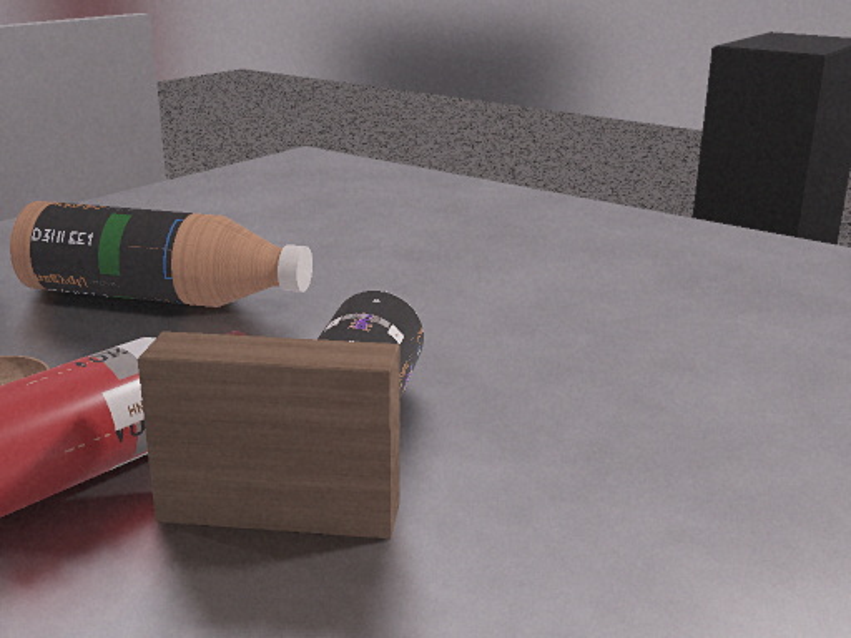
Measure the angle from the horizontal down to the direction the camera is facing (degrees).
22
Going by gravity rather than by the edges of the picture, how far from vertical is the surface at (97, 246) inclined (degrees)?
25
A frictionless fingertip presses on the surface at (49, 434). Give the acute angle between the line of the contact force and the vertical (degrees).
63
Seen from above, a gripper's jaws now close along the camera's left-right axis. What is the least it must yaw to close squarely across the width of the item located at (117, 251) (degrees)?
77
